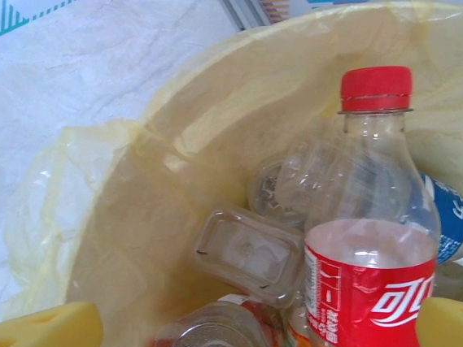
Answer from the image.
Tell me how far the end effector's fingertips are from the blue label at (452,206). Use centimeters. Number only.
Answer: 17.3
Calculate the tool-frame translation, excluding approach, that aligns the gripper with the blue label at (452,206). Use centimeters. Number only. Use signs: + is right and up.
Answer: [12.7, -2.4]
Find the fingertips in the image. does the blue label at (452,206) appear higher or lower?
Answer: higher
